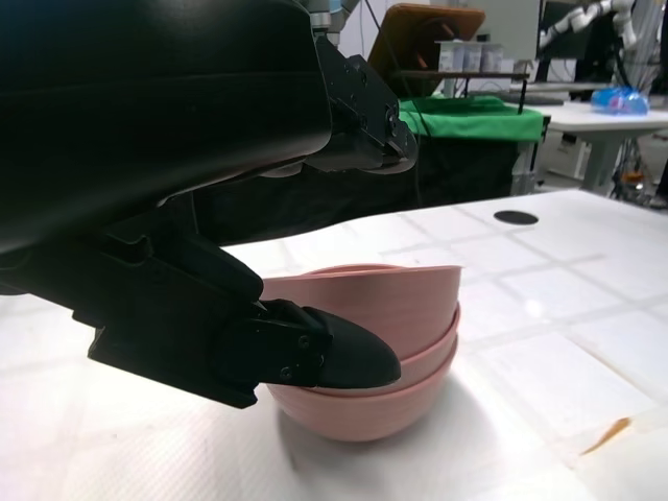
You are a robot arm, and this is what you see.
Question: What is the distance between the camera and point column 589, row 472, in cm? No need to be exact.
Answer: 22

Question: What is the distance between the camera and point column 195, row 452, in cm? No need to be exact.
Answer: 23

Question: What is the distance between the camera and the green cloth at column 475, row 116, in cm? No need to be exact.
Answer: 95

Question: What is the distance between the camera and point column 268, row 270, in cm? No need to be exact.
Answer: 45

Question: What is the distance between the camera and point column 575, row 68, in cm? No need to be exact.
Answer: 262

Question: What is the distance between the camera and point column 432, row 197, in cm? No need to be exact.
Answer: 98

